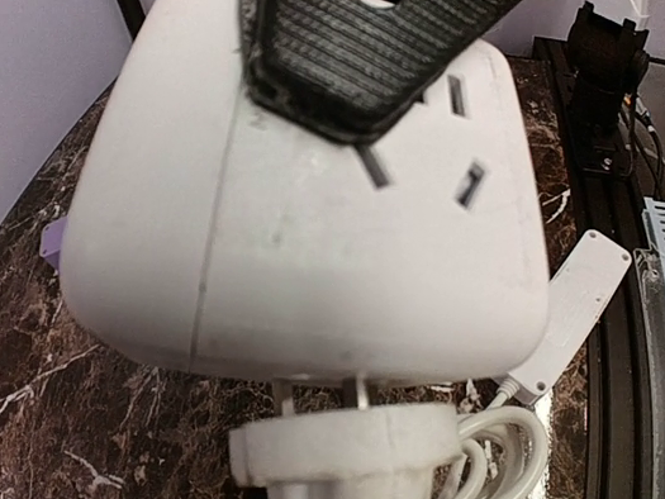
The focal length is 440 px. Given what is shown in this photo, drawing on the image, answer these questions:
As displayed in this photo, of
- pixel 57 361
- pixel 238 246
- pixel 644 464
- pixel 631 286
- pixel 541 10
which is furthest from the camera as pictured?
pixel 541 10

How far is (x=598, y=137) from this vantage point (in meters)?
0.42

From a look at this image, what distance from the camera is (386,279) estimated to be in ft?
0.15

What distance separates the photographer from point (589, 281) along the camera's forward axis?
304 mm

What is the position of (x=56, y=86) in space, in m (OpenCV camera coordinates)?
(-0.449, -0.257, 0.571)

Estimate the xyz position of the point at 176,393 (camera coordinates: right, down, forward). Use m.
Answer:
(-0.128, 0.119, 0.330)

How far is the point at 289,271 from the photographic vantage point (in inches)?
1.70

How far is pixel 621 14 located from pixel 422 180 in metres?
0.43

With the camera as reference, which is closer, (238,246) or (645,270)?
(238,246)

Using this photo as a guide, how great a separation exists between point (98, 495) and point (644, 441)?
16.97 inches

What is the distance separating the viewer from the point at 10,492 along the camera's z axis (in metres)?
0.28

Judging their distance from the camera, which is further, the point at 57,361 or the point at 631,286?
the point at 57,361

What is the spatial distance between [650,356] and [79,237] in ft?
1.27

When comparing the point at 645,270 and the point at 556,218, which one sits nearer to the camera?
the point at 645,270

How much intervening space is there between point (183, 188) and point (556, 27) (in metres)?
0.73

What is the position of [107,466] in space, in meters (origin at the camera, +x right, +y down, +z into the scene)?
(-0.186, 0.180, 0.295)

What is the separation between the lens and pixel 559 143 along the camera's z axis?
1.445 feet

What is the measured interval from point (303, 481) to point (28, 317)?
1.561ft

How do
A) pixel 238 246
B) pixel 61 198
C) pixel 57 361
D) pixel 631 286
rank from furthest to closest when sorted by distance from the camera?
pixel 61 198 > pixel 57 361 > pixel 631 286 > pixel 238 246

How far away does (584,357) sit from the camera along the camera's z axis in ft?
0.98

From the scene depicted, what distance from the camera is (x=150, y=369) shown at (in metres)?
0.34

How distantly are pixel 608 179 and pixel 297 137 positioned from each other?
0.47 meters

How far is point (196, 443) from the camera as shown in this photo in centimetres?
30.4
